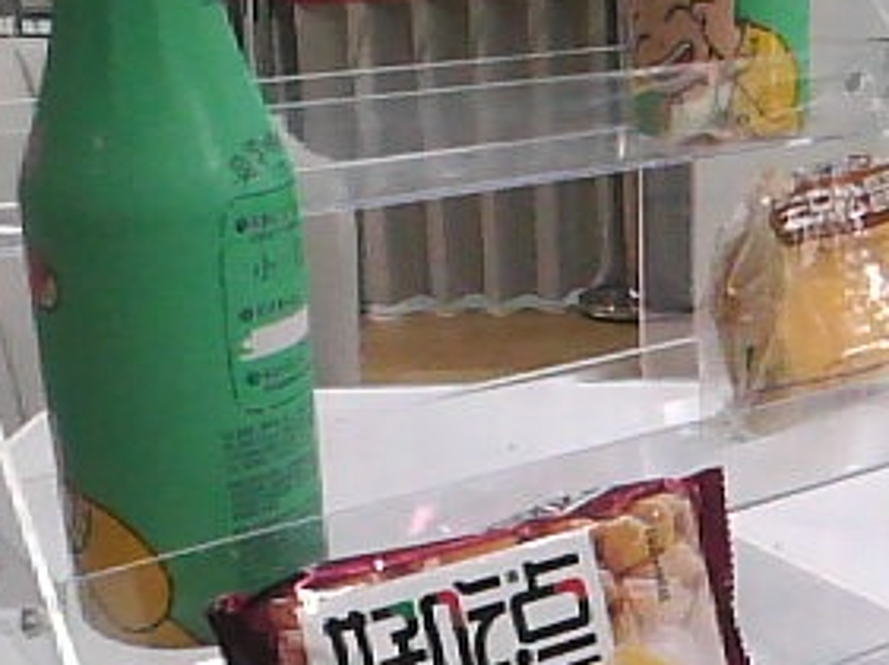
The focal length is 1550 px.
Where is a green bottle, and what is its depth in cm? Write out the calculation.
Location: (159, 182)
Edge pixels: (25, 213), (292, 179)
Apparent size = √((292 - 25)² + (213 - 179)²) = 269 px
Physical size ≈ 6.2 cm
Depth = focal length · physical size / apparent size = 1550 · 6.2 / 269 = 35.7 cm
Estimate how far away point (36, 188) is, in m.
0.363
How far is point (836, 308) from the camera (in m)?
0.502
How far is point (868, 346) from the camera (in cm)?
50.6
